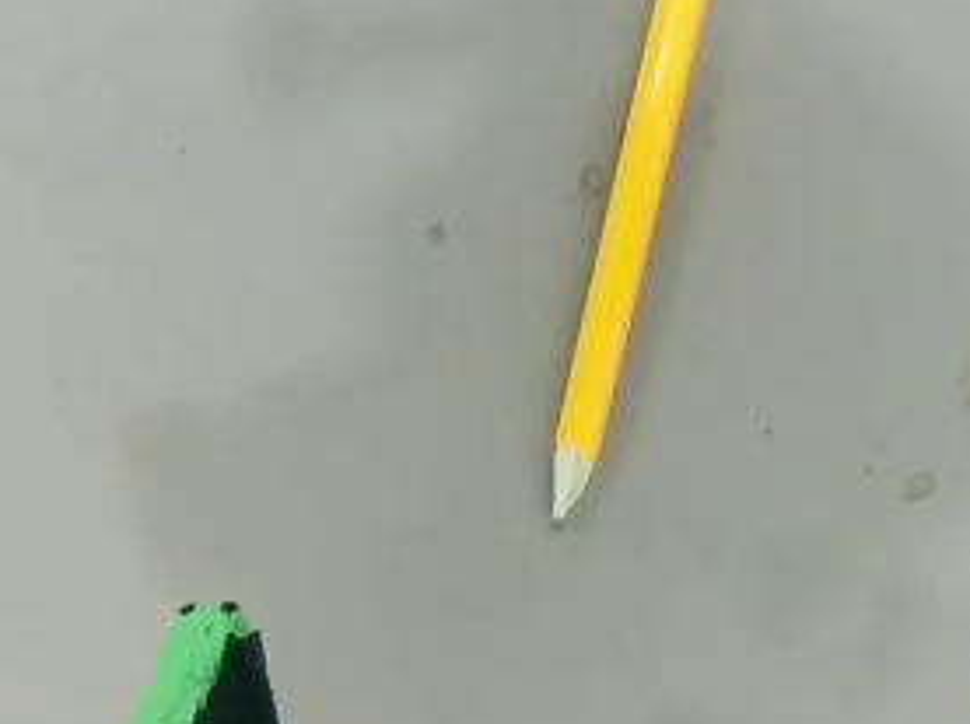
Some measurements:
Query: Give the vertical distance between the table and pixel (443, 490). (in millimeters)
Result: ~0 millimetres
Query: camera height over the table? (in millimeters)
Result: ~197 millimetres
